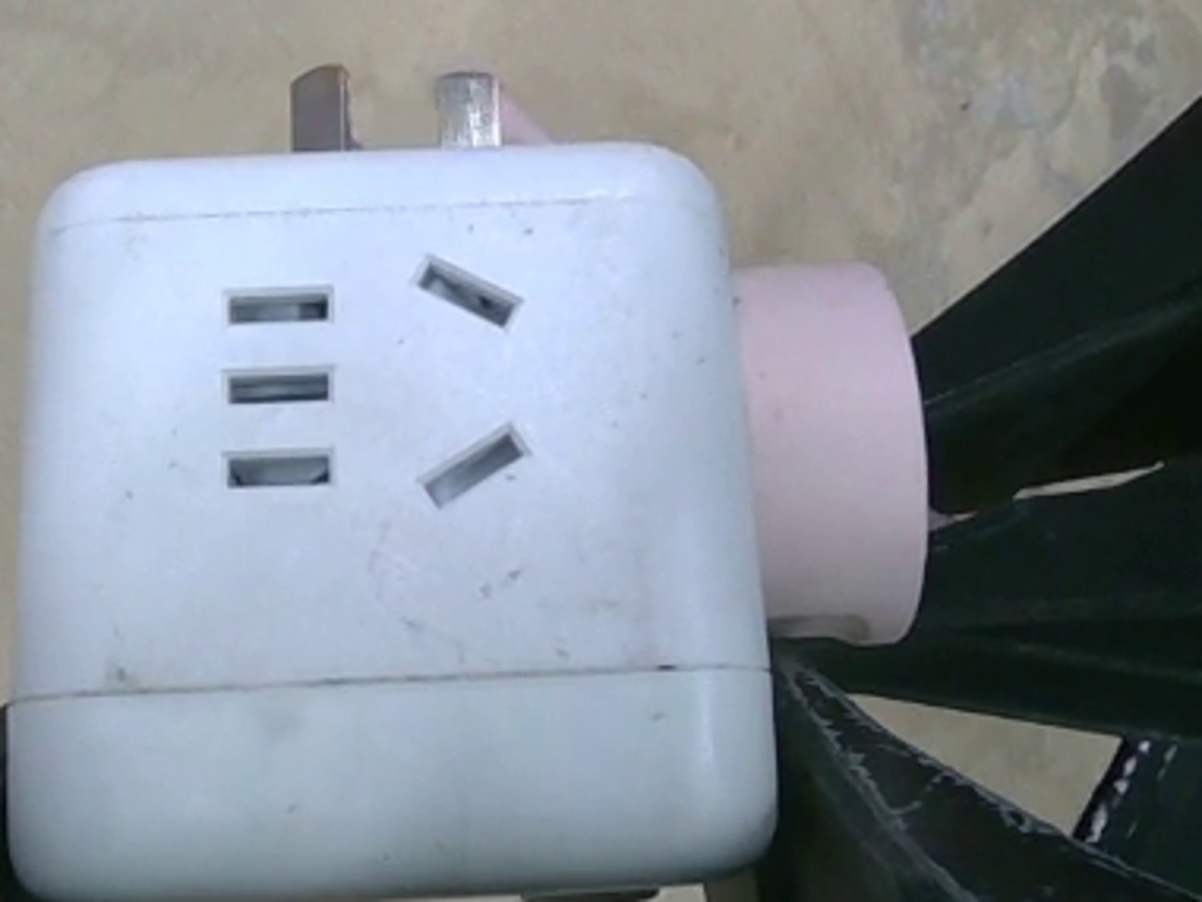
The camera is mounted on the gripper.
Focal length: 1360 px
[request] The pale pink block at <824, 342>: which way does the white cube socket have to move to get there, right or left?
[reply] Right.
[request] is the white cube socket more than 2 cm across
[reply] Yes.
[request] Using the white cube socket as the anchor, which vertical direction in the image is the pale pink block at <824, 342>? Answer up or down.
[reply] Up.
